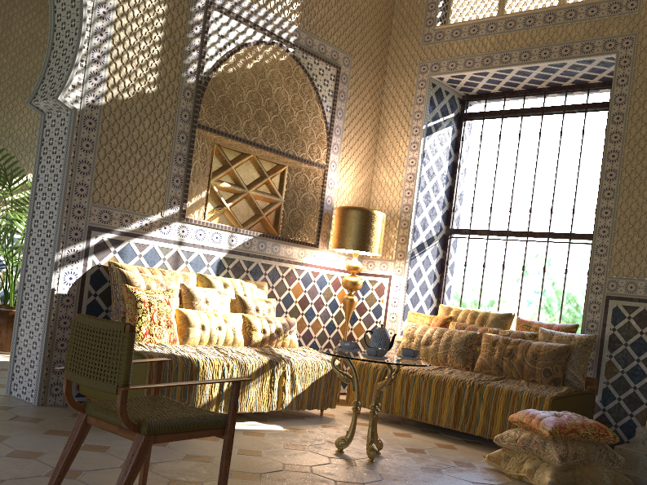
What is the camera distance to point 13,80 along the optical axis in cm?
1244

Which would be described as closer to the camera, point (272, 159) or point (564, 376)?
point (564, 376)

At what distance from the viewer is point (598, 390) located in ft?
28.2

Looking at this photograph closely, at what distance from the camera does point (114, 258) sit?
814 centimetres

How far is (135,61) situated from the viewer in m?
8.27

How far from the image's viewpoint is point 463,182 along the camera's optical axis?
1186cm

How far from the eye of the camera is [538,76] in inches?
406

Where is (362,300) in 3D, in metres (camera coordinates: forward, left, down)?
(11.24, -0.61, 0.91)

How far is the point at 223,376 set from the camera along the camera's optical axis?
760cm

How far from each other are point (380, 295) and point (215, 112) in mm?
3783

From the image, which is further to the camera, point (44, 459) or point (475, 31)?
point (475, 31)

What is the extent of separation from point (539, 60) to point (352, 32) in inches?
110

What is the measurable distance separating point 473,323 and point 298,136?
3.52 metres

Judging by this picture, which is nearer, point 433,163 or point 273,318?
point 273,318

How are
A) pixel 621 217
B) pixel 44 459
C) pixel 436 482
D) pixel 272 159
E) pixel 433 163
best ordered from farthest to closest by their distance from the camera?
pixel 433 163 → pixel 272 159 → pixel 621 217 → pixel 436 482 → pixel 44 459

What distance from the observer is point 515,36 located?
10.1m

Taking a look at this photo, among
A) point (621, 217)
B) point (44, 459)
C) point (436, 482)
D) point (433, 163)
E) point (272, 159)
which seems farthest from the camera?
point (433, 163)

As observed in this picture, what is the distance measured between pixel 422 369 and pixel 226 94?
421 cm

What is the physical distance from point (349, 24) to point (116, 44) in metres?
3.98

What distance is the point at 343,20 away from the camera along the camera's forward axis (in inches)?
425

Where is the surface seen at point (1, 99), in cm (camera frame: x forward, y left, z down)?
(1230, 527, -232)

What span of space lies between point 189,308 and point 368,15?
557cm

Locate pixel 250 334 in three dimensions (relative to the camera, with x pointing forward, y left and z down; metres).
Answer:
(8.65, 0.87, 1.11)
